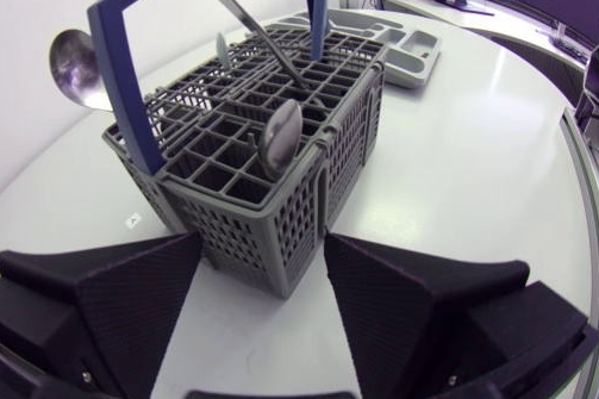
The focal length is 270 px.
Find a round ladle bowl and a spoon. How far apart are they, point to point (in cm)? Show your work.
Round ladle bowl: at (76, 62), depth ≈ 12.9 cm
Spoon: at (281, 135), depth ≈ 11.0 cm
Gap across the image ≈ 13.7 cm
Depth gap = 12.9 - 11.0 = 1.9 cm
Distance = sqrt(gap across the image^2 + depth gap^2) = sqrt(13.7^2 + 1.9^2) = 13.8 cm
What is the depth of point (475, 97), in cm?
35.1
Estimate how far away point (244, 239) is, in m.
0.13
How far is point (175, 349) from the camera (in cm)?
16.4
